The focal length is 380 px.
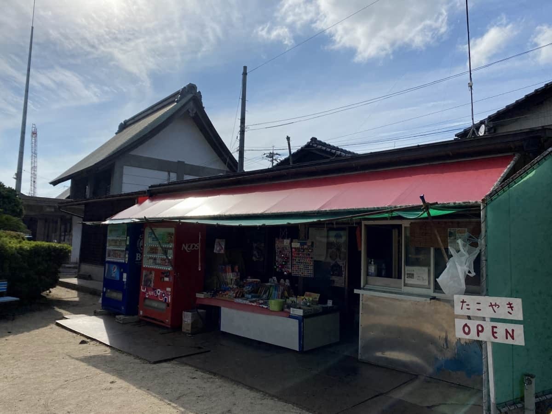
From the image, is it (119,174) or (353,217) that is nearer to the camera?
(353,217)

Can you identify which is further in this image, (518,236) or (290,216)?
(290,216)

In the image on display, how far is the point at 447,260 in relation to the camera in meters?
4.83

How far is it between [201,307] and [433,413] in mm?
5796

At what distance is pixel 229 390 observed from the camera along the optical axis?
202 inches

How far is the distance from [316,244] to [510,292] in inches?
192

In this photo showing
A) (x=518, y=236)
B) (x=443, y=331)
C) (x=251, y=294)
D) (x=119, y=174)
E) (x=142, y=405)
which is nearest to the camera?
(x=518, y=236)

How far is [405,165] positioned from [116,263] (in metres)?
7.46

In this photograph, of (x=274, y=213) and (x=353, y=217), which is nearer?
(x=353, y=217)

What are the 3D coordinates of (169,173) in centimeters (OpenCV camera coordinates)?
(-514, -161, 1859)

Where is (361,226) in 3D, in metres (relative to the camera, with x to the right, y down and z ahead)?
(1.47, 0.34, 6.62)

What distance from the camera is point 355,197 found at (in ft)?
18.3

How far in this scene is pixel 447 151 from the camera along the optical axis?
547cm

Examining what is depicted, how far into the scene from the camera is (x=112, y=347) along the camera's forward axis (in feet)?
23.3

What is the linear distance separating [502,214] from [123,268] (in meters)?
8.58

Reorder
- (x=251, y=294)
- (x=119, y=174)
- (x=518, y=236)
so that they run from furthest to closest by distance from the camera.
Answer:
1. (x=119, y=174)
2. (x=251, y=294)
3. (x=518, y=236)

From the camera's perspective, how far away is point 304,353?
677cm

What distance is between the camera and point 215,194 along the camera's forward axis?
8656mm

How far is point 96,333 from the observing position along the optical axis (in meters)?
7.98

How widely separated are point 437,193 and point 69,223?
23.1m

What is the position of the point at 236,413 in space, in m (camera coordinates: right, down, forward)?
(-0.46, 2.38, 4.45)

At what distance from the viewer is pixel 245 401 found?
15.7 ft

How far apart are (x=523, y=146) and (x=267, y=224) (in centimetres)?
347
